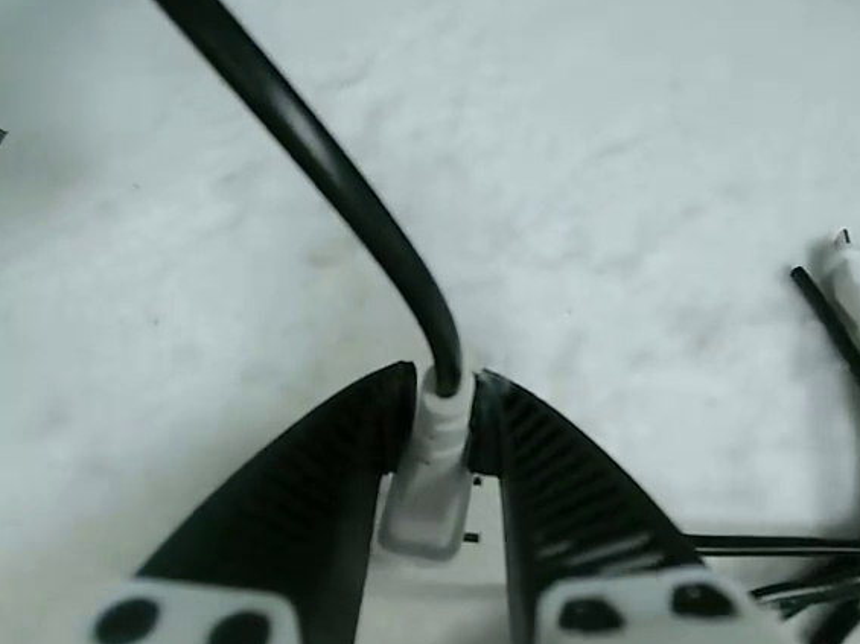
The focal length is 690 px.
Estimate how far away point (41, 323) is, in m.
0.19
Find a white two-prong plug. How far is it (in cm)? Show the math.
Location: (428, 466)
Edge pixels: (404, 456), (471, 472)
Apparent size = sqrt((471 - 404)^2 + (472 - 456)^2) = 69 px
True size ≈ 1.2 cm
Depth = focal length * true size / apparent size = 690 * 1.2 / 69 = 12.0 cm
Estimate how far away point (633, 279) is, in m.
0.21
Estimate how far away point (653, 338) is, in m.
0.20
